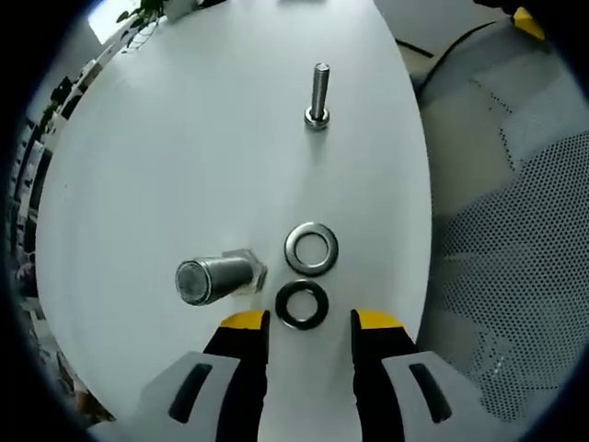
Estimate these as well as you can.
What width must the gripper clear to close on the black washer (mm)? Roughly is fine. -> 36 mm
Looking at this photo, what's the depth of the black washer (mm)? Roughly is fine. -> 128 mm
